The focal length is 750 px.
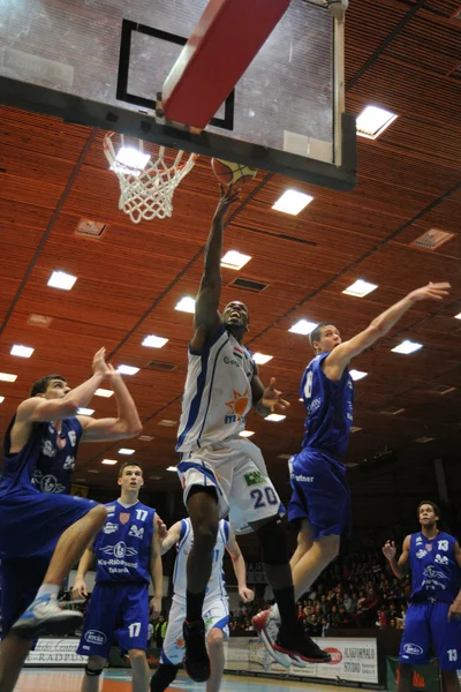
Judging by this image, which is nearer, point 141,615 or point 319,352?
point 319,352

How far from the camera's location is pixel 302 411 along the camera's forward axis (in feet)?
59.2

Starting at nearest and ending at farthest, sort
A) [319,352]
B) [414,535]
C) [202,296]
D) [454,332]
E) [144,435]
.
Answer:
[202,296], [319,352], [414,535], [454,332], [144,435]

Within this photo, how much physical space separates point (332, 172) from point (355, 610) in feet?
60.9

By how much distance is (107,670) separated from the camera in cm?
1838

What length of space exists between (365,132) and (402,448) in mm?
14709

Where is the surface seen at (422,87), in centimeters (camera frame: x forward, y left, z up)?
(779, -199, 269)

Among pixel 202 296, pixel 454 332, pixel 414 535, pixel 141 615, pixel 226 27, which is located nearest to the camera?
pixel 226 27

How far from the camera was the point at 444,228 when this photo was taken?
409 inches

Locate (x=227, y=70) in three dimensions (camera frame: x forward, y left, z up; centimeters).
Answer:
(399, 2, 146)

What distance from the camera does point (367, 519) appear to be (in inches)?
1088

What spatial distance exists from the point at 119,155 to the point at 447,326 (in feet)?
24.3

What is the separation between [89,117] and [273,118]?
4.13 feet

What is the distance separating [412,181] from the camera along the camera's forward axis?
927cm

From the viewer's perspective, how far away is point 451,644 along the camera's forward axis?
316 inches

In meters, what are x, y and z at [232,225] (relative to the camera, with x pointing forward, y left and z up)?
(10.30, -0.02, 1.65)

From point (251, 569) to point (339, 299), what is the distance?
2129cm

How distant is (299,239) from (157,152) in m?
2.99

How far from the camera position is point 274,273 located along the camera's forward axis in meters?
11.6

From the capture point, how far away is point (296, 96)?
16.6 feet

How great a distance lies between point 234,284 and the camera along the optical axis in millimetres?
11961

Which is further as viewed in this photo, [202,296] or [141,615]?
[141,615]

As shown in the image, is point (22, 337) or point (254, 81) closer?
point (254, 81)
